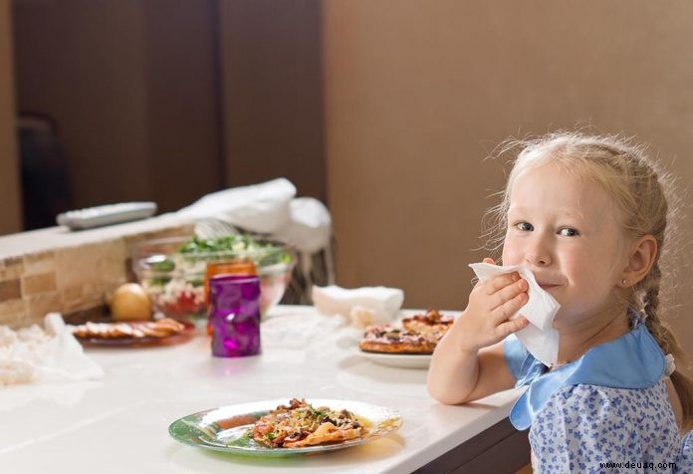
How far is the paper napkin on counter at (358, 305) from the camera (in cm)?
198.7
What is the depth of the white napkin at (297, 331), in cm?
192.5
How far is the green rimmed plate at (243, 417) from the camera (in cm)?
126.9
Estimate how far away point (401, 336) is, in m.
1.646
